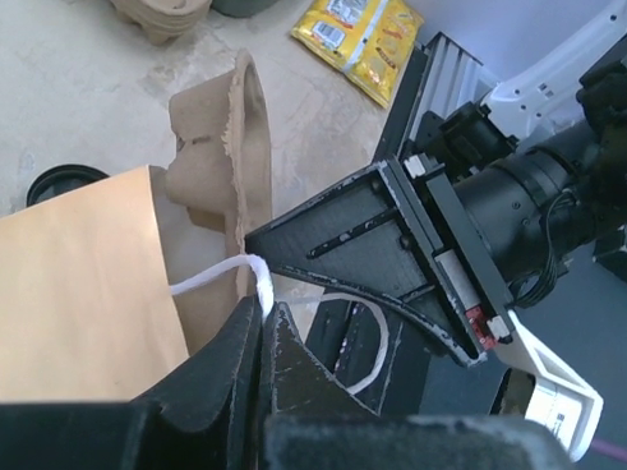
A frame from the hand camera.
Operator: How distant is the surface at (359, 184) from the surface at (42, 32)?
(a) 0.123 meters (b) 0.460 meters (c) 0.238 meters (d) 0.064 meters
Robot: (b)
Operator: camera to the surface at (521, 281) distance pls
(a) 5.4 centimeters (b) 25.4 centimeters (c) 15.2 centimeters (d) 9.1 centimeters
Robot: (b)
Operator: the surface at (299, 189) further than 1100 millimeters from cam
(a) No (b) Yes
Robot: (a)
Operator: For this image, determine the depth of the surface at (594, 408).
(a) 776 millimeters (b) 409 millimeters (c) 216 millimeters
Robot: (c)
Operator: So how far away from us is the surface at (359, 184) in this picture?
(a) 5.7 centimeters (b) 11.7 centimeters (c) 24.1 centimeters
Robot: (c)
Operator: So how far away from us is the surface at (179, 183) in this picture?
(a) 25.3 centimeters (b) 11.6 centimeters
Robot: (a)
